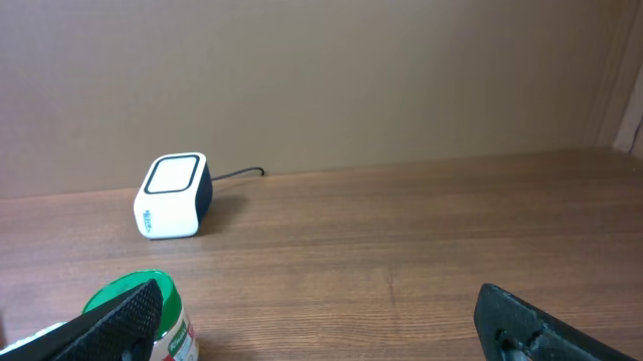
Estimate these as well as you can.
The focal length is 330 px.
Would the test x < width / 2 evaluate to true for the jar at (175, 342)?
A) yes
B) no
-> A
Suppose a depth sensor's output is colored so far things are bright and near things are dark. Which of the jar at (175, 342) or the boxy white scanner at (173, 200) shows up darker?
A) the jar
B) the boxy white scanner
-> A
